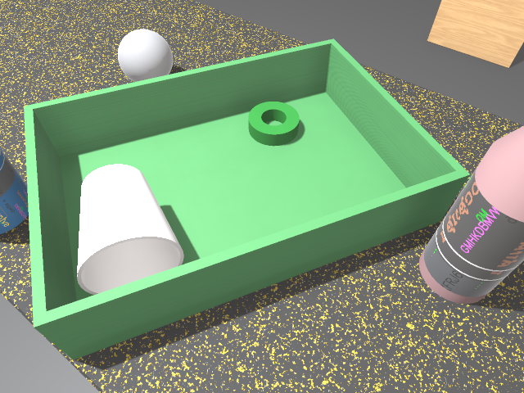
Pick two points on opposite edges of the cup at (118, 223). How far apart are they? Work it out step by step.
True size: about 7.0 cm
Edges: (79, 237), (161, 209)
Size in pixels = sqrt((161 - 79)^2 + (237 - 209)^2) = 87 px
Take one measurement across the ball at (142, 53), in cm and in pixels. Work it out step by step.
True size: about 7.1 cm
Edges: (118, 59), (170, 48)
Size in pixels = sqrt((170 - 118)^2 + (59 - 48)^2) = 53 px
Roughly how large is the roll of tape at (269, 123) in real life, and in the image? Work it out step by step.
True size: about 6.1 cm
Edges: (249, 123), (298, 123)
Size in pixels = 298 - 249 = 49 px
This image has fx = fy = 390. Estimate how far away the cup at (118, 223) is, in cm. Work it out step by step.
Distance from the camera = focal length * true size / size in pixels = 390 * 7.0 / 87 = 31.4 cm
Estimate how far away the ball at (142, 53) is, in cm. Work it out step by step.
Distance from the camera = focal length * true size / size in pixels = 390 * 7.1 / 53 = 52.2 cm
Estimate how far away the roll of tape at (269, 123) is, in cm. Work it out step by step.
Distance from the camera = focal length * true size / size in pixels = 390 * 6.1 / 49 = 48.6 cm
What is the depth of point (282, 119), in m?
0.509
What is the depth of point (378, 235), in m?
0.382
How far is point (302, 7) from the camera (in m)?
2.089
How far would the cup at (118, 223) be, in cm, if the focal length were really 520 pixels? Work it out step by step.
Distance from the camera = focal length * true size / size in pixels = 520 * 7.0 / 87 = 41.8 cm
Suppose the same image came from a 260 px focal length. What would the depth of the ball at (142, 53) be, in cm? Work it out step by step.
Distance from the camera = focal length * true size / size in pixels = 260 * 7.1 / 53 = 34.8 cm
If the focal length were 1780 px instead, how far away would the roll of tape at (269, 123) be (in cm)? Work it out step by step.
Distance from the camera = focal length * true size / size in pixels = 1780 * 6.1 / 49 = 221.6 cm
